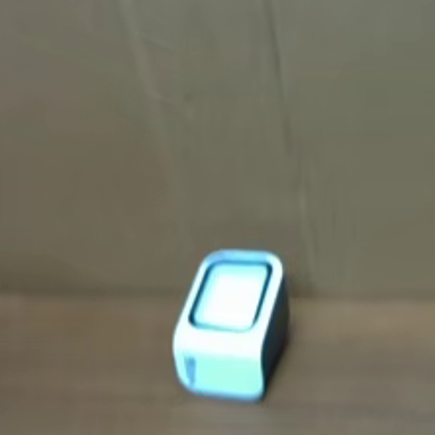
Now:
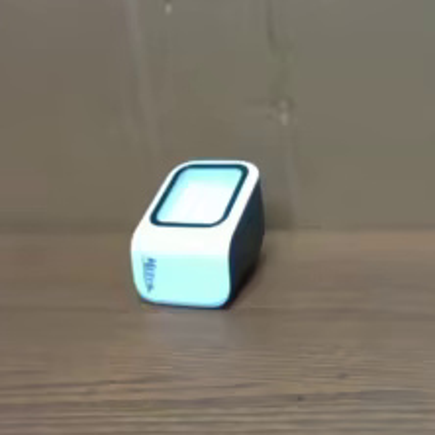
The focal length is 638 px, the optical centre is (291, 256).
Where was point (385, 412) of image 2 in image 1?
out of view
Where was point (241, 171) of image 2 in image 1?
[267, 268]
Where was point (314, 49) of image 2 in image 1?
[329, 146]
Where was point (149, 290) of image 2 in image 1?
[192, 384]
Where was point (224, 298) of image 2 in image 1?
[259, 392]
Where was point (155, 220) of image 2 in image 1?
[193, 320]
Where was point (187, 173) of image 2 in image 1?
[218, 268]
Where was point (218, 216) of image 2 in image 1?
[249, 320]
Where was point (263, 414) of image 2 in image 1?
out of view
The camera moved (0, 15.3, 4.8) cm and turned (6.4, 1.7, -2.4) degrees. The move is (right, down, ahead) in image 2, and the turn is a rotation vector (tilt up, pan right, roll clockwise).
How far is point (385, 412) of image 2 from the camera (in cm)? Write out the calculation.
In image 1: out of view, so can't triangulate
Depth ~ 38.8 cm
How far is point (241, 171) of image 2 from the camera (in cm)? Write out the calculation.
In image 1: (267, 268)
Lens distortion: small
Corrected for the turn = (267, 268) rotated by (-6.4, -1.7, 2.4) degrees = (246, 338)
Parallax in y = 338 - 171 = 167 px
Pixels from centre = 338 - 256 = 82 px
Depth = (focal length * move down - pixels from centre * move ahead) / parallax = (638 * 15.3 - 82 * 4.8) / 167 = (9761.4 - 393.6) / 167 = 9367.8 / 167 = 56.1 cm
